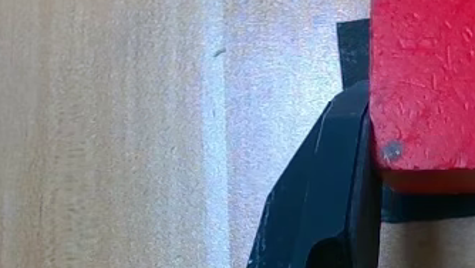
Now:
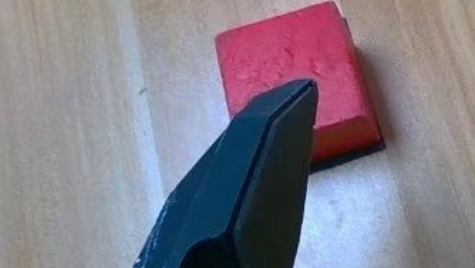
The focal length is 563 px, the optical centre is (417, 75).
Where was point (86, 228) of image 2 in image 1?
[118, 232]
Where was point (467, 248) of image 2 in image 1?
out of view
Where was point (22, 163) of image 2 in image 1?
[49, 123]
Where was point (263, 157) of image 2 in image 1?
on the gripper
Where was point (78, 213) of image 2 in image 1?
[112, 208]
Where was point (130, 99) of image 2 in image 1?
[201, 61]
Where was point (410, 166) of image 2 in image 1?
out of view
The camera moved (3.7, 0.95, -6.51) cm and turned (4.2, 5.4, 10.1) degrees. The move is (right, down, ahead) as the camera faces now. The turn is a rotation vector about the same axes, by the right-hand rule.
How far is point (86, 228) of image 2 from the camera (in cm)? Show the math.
Match in image 1: (118, 232)
Lens distortion: small
With the camera's turn undone = (118, 232) rotated by (-4.2, -5.4, -10.1) degrees = (76, 347)
Shift in y = 347 − 228 = 119 px
Pixels from centre = 347 − 75 = 272 px
Depth = (focal length × move down − pixels from centre × move ahead) ÷ shift = (563 × 0.95 − 272 × (-6.51)) ÷ 119 = (534.85 − (-1770.72)) ÷ 119 = 2305.57 ÷ 119 = 19.4 cm
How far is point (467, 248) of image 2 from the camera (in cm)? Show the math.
Match in image 1: out of view, so can't triangulate
Depth by eye ≈ 18.8 cm
